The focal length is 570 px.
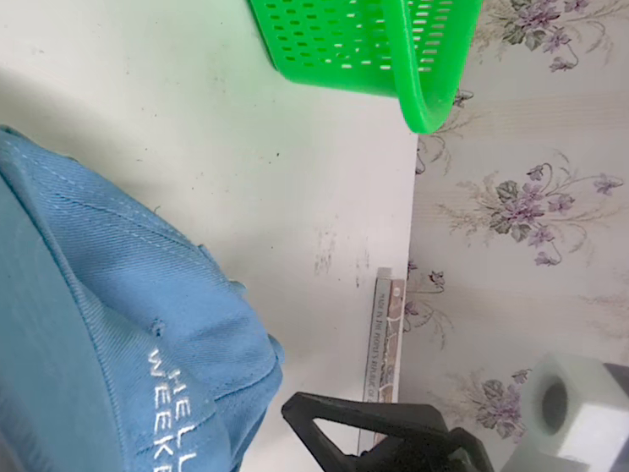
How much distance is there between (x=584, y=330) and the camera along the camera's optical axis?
0.798m

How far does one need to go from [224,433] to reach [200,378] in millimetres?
27

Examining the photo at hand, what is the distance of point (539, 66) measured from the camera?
31.17 inches

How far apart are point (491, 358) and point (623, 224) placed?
202 millimetres

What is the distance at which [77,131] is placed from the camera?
0.755 feet

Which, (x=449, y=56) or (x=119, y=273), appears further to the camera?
(x=449, y=56)

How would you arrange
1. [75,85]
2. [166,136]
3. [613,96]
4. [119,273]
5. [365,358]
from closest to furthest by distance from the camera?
[119,273] → [75,85] → [166,136] → [365,358] → [613,96]

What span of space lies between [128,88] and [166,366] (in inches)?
5.26

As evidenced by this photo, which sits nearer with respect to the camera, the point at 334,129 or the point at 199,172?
the point at 199,172

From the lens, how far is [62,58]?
220 mm

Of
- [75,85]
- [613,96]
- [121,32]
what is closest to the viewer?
[75,85]

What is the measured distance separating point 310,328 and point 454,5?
0.240 m

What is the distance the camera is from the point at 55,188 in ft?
0.535

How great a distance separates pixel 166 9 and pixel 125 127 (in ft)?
0.213

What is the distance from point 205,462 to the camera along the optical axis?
21.2 cm

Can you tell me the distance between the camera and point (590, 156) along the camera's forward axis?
0.782 m

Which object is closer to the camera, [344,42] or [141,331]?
[141,331]

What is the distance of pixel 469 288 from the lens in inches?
32.70

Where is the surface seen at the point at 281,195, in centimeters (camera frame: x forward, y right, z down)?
(41.9, -2.7, -2.6)

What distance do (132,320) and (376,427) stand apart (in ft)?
0.519

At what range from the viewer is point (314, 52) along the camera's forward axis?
14.02 inches

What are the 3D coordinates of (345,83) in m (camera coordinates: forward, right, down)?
(0.368, 0.013, -0.085)

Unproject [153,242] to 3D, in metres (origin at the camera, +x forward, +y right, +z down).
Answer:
(0.189, -0.055, 0.002)
